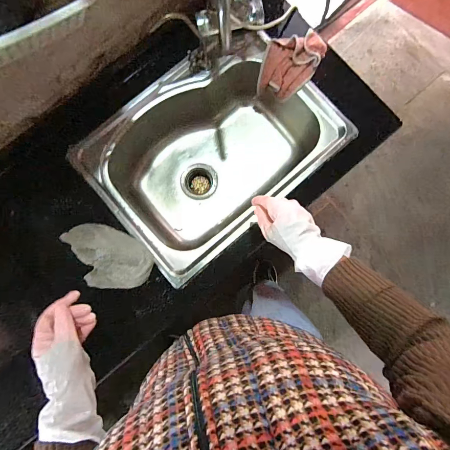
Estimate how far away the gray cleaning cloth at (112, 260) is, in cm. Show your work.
Edge pixels: (59, 237), (153, 265)
Physical span ≈ 22.4 cm
Span in the image = sqrt((153 - 59)^2 + (265 - 237)^2) = 98 px
Focal length ≈ 310 px
Distance from the camera = focal length * physical span / span in the image = 310 * 22.4 / 98 = 70.9 cm
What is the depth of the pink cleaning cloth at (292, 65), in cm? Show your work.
Edge pixels: (285, 38), (285, 100)
Physical span ≈ 15.5 cm
Span in the image = 100 - 38 = 62 px
Distance from the camera = focal length * physical span / span in the image = 310 * 15.5 / 62 = 77.5 cm
